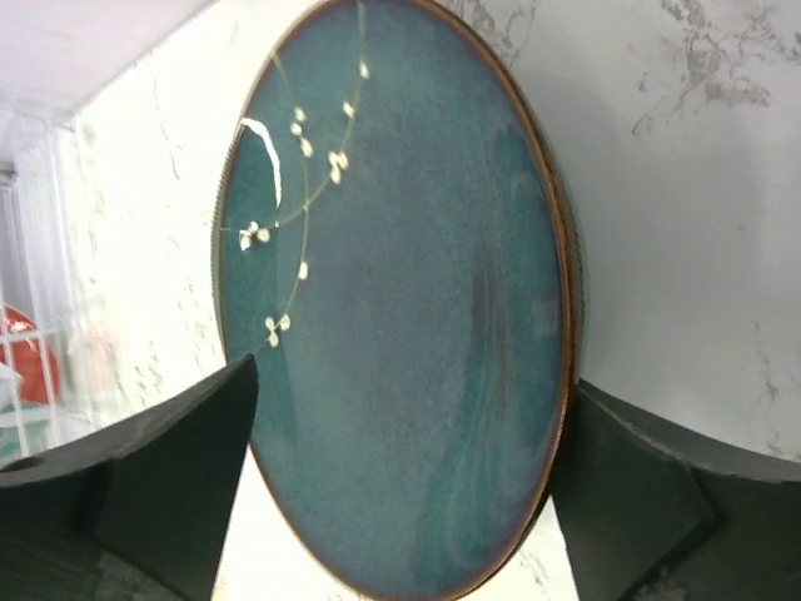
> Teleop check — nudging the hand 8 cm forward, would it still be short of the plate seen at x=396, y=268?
no
